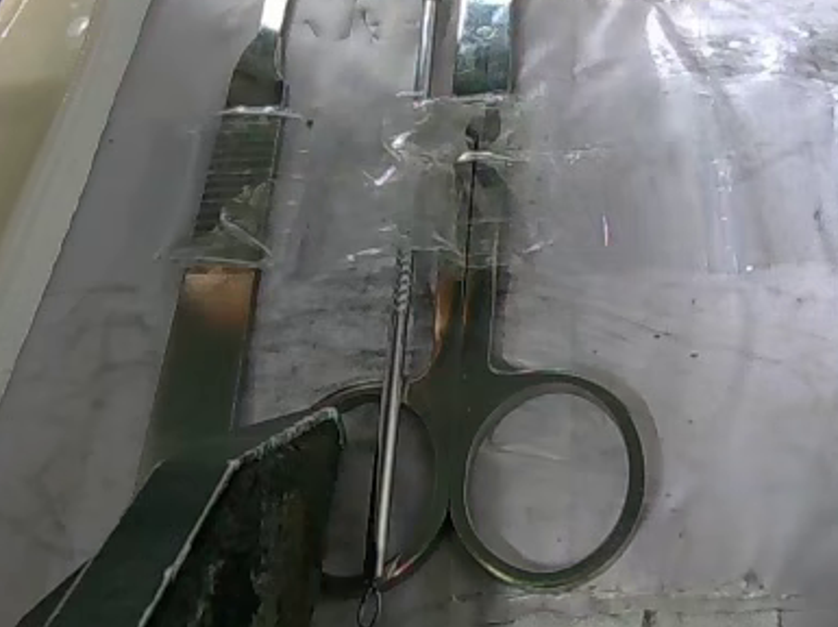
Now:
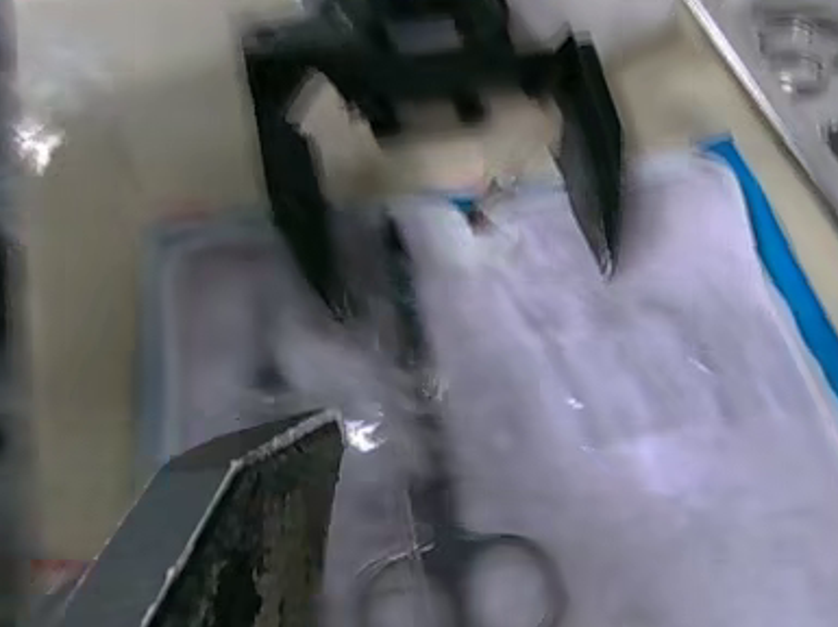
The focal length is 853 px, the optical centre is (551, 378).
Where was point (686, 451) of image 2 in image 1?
out of view
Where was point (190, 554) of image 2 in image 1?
on the gripper
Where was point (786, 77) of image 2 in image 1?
out of view
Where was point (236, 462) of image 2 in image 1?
on the gripper
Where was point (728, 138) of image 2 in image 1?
out of view
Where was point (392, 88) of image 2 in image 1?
out of view
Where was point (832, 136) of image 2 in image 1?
out of view
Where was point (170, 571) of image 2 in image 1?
on the gripper
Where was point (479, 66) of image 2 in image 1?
out of view
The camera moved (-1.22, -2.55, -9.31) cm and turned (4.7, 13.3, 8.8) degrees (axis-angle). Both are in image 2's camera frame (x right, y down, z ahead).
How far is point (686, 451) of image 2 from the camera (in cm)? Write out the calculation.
Match in image 1: out of view, so can't triangulate
Depth by eye ≈ 21.8 cm
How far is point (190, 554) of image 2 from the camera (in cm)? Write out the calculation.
Match in image 1: it moves with the camera, so can't triangulate
Depth by eye ≈ 6.3 cm
